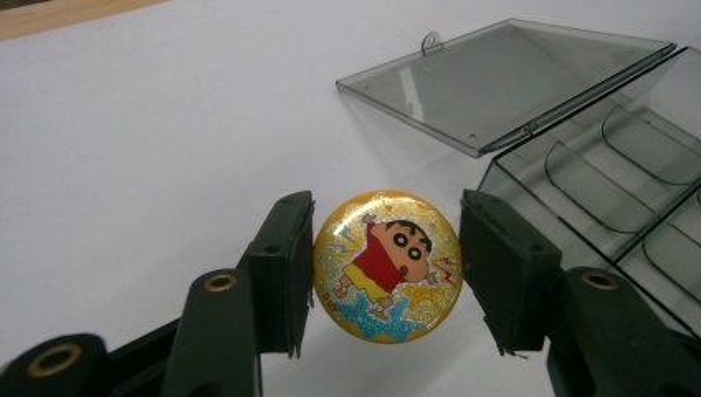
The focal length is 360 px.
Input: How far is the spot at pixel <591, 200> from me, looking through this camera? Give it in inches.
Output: About 7.9in from the camera.
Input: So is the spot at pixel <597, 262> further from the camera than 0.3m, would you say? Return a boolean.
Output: False
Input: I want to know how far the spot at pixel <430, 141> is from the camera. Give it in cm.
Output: 22.2cm.
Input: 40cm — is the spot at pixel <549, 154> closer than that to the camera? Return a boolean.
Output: True
